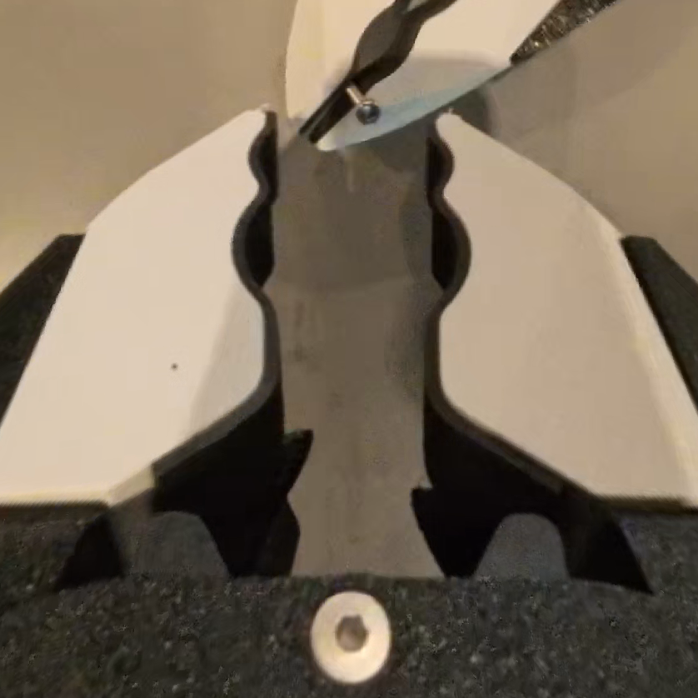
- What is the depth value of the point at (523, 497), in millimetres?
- Roughly 71 millimetres.
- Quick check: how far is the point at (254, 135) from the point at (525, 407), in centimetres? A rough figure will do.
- That's roughly 7 centimetres.
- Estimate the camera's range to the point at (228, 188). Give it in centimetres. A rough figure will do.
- 10 centimetres.
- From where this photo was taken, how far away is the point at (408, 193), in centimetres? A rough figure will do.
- Approximately 23 centimetres.
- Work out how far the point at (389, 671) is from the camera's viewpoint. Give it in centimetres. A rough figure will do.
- I'd estimate 5 centimetres.
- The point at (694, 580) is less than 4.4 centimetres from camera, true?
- no
